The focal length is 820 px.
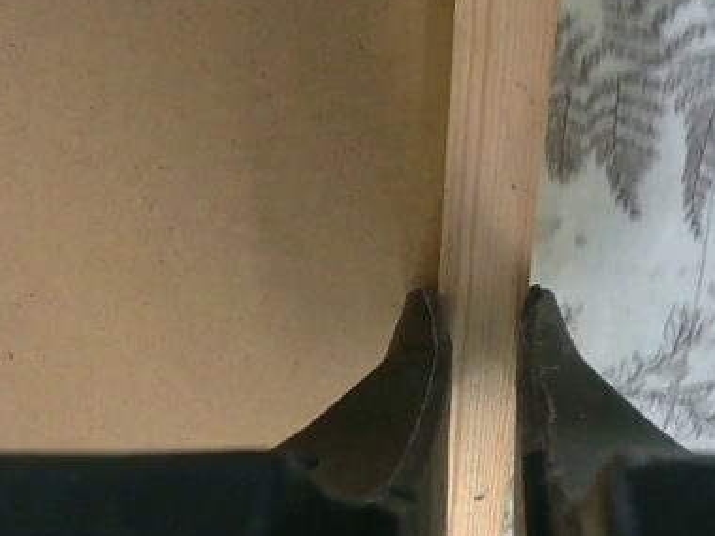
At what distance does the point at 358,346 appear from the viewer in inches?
6.45

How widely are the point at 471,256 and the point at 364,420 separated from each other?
0.185 feet

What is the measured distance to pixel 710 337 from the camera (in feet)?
0.51

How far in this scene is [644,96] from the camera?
136 mm

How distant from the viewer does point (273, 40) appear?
139 mm

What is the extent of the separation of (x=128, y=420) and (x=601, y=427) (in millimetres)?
121

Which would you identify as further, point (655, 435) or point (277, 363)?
point (277, 363)

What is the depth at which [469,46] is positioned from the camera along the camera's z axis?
12.6 centimetres

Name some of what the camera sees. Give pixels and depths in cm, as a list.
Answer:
- brown board (61, 31): 14.4 cm

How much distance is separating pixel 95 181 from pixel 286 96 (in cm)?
4.0

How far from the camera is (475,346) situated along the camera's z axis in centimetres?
14.5

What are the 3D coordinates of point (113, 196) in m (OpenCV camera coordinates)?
(-0.044, -0.013, 0.157)

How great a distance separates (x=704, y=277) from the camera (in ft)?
0.49

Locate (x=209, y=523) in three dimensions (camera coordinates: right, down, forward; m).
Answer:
(-0.006, 0.010, 0.036)

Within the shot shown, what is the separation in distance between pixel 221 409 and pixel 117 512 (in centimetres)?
14.2

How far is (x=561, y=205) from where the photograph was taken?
0.15 metres

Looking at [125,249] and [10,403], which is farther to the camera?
[10,403]

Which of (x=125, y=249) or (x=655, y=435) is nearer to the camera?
(x=655, y=435)
